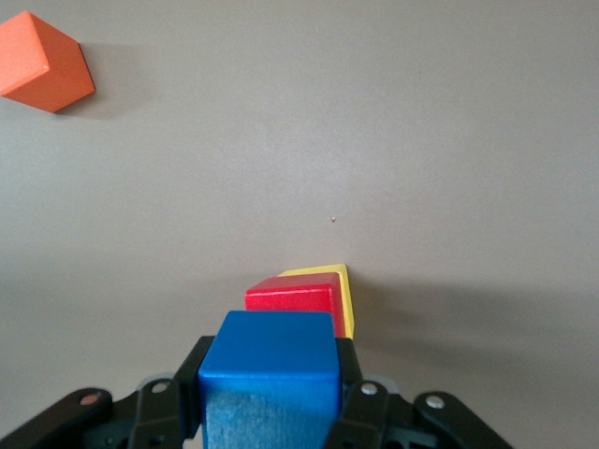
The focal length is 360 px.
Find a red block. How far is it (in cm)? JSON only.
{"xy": [304, 292], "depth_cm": 18.8}
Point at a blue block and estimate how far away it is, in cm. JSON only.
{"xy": [269, 369], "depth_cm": 12.8}
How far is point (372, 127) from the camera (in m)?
0.280
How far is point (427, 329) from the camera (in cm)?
27.5
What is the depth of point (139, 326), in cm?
31.9
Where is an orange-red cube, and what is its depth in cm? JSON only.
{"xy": [44, 74], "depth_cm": 27.9}
